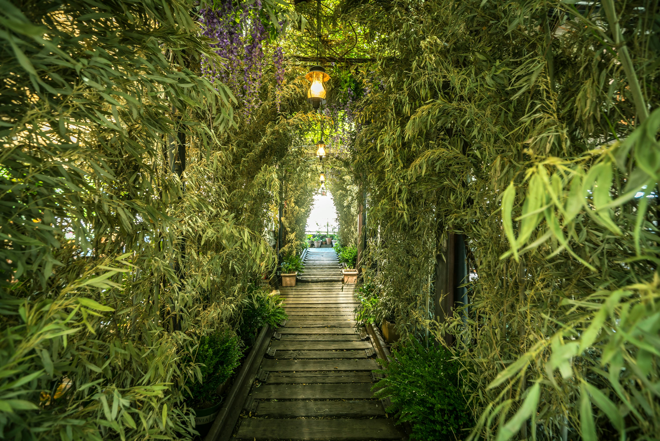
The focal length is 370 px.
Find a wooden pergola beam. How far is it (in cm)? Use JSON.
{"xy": [332, 59], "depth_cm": 366.7}
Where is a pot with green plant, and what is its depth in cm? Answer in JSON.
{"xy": [211, 375], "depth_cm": 248.1}
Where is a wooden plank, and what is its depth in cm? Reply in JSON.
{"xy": [320, 409], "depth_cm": 270.6}
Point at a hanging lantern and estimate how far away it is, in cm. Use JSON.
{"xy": [317, 86], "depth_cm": 308.6}
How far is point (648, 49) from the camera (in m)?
1.19
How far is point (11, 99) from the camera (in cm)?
121.0
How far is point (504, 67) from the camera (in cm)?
154.2
